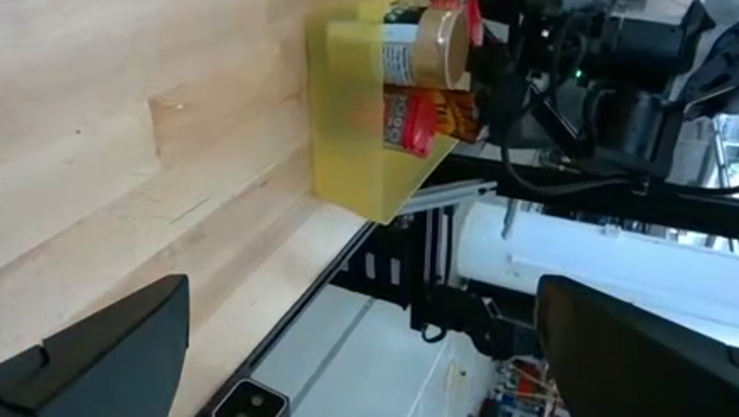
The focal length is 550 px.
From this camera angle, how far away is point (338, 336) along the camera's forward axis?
2.848 meters

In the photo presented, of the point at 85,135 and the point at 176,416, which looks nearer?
the point at 85,135

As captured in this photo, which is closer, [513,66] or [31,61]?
[31,61]

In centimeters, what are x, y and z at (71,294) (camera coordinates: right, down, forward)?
(-15.2, 4.4, 26.5)

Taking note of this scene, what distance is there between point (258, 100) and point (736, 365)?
0.345 m

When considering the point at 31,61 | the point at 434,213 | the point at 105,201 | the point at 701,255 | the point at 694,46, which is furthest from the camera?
the point at 701,255

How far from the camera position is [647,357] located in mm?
81

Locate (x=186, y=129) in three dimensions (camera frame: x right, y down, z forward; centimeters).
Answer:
(-11.0, -4.8, 31.9)

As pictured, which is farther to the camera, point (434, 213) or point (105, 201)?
point (434, 213)

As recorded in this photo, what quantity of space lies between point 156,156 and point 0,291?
0.107 metres

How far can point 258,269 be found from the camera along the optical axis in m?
0.426

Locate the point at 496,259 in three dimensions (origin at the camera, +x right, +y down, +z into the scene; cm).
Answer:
(95.4, 38.4, 426.6)

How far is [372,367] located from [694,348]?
11.301 ft

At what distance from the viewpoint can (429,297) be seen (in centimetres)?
85.5

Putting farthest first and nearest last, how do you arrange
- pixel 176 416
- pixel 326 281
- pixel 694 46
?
pixel 326 281
pixel 694 46
pixel 176 416

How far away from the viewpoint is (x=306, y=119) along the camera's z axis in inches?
17.59

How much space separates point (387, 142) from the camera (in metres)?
0.452

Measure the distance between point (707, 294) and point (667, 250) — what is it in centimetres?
34.1

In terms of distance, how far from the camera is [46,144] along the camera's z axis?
0.235 metres

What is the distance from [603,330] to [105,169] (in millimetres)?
252

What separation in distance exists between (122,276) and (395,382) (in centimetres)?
377.3

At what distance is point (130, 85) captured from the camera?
0.274 meters

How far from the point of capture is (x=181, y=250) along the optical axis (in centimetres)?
33.7
